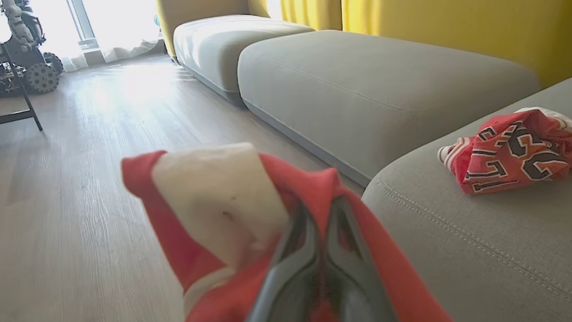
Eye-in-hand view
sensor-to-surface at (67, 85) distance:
302 centimeters.
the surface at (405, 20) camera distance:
147 centimeters.
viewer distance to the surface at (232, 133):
170 centimeters.
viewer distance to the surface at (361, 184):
110 centimeters.
